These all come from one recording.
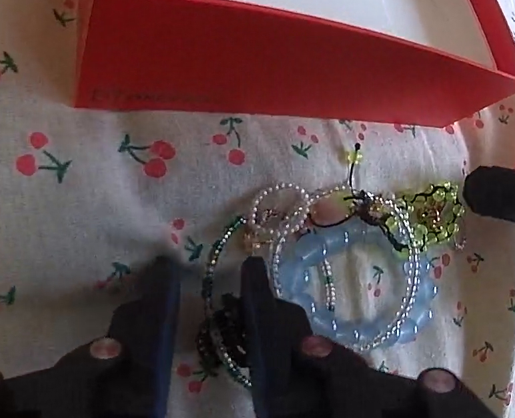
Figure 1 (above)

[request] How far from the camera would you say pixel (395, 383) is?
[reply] 7.7 cm
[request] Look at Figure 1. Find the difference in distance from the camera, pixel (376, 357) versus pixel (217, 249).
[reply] 2.2 cm
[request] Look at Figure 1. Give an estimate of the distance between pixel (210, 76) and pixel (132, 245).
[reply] 5.3 cm
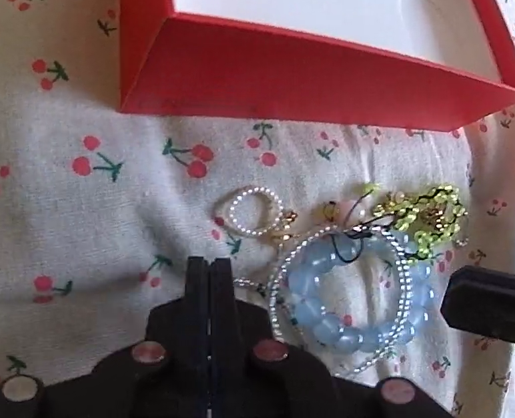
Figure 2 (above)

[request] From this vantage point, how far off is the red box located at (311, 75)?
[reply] 11.9 cm
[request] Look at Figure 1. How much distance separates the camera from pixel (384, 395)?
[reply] 7.3 cm
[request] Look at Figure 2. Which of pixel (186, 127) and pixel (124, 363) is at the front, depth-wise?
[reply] pixel (124, 363)
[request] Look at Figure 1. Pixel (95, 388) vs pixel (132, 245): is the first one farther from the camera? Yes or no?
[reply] no
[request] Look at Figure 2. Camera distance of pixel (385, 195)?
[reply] 17.9 cm
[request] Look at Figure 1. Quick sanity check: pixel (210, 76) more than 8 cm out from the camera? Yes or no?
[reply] yes
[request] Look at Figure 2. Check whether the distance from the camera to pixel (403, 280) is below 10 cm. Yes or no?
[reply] no
